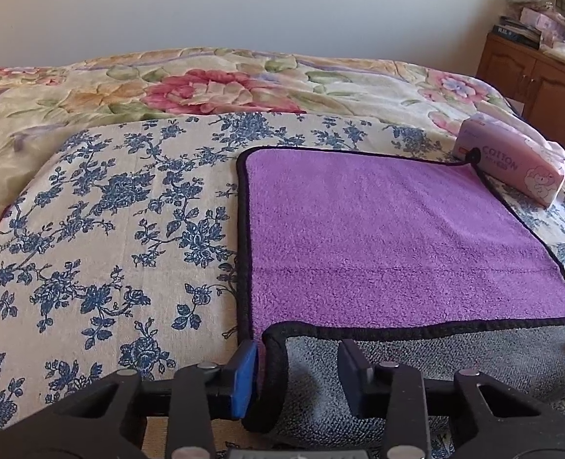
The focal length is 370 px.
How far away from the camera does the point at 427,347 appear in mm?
184

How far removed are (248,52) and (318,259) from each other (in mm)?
705

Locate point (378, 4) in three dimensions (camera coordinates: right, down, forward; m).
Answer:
(0.414, -1.031, 1.385)

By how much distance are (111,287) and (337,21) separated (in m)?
1.593

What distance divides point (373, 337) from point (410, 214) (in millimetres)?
153

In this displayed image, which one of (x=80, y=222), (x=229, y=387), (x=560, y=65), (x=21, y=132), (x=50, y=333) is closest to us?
(x=229, y=387)

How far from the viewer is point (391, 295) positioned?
8.72 inches

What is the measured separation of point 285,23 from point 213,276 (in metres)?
1.504

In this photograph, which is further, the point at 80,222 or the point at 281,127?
the point at 281,127

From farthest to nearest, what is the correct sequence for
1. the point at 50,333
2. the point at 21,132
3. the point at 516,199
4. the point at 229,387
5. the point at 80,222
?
the point at 21,132 > the point at 516,199 > the point at 80,222 > the point at 50,333 > the point at 229,387

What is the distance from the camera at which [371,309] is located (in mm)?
210

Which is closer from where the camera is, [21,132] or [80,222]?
[80,222]

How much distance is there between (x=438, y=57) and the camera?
5.129 ft

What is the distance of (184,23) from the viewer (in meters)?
1.338

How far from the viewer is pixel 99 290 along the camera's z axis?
0.204 m

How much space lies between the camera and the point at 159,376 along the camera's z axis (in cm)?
16.3

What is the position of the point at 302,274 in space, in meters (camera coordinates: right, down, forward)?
(0.013, 0.028, 0.228)

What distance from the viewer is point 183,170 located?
0.331 metres

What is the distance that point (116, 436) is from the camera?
0.060 metres

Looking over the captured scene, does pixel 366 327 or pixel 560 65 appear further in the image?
pixel 560 65

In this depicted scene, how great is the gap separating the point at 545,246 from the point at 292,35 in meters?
1.464

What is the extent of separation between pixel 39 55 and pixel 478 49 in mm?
2128

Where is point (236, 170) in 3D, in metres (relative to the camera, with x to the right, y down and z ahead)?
(-0.043, -0.056, 0.339)
